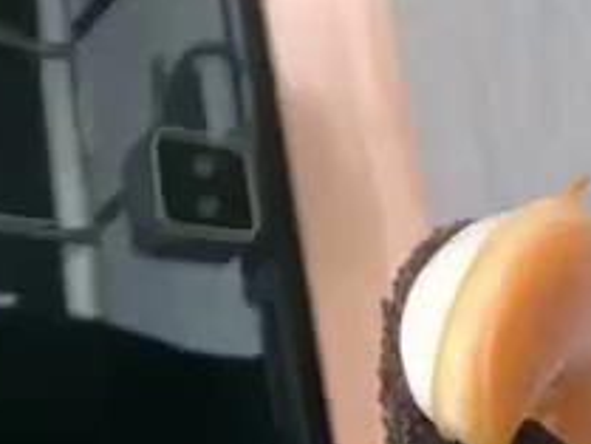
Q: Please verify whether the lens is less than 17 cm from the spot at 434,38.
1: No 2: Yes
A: 1: No
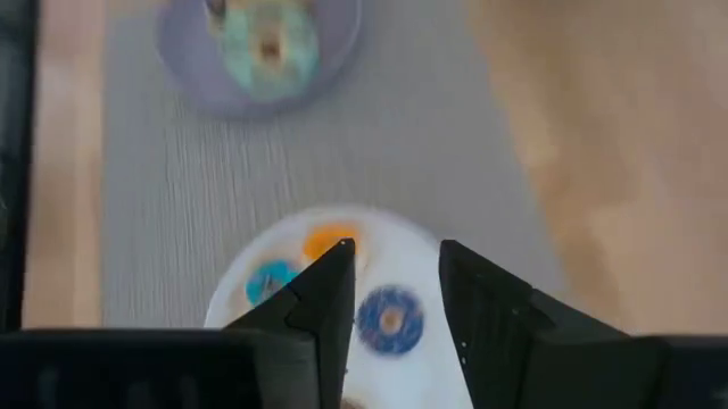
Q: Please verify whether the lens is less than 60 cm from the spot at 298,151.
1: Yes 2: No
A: 1: Yes
